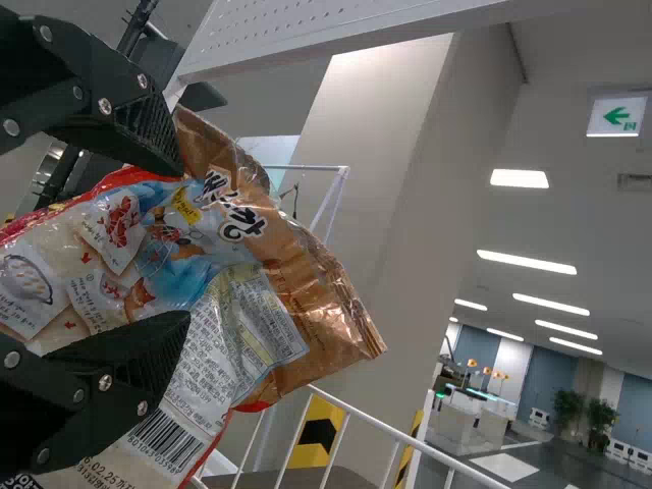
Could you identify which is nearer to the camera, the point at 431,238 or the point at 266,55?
the point at 266,55

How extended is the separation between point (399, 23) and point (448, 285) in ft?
5.63

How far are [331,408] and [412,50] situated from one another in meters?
1.47

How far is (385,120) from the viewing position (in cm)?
165.3

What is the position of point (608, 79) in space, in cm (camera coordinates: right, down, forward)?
(140.7, -82.3, 201.1)

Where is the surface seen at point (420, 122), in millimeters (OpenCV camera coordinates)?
(345, -461, 1542)

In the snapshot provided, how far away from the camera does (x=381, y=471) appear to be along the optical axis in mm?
1679

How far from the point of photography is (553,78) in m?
2.15

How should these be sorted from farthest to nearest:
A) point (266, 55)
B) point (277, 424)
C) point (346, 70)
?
point (346, 70), point (277, 424), point (266, 55)

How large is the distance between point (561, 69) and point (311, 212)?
60.96 inches

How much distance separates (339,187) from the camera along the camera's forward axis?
55.84 inches

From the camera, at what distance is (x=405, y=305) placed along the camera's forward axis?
63.53 inches

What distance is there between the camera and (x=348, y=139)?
5.721ft

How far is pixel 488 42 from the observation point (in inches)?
72.11

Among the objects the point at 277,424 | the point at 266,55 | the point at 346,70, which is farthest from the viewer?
the point at 346,70

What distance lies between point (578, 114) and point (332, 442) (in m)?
2.25

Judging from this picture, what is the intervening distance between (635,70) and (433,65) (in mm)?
1094

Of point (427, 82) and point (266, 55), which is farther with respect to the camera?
point (427, 82)

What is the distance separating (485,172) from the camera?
201.4 cm

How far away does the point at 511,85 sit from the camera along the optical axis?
2107 millimetres

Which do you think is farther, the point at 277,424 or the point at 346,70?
the point at 346,70

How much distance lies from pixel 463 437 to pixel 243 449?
469.0 cm

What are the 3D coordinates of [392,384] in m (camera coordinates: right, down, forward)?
(0.252, 0.581, 1.628)
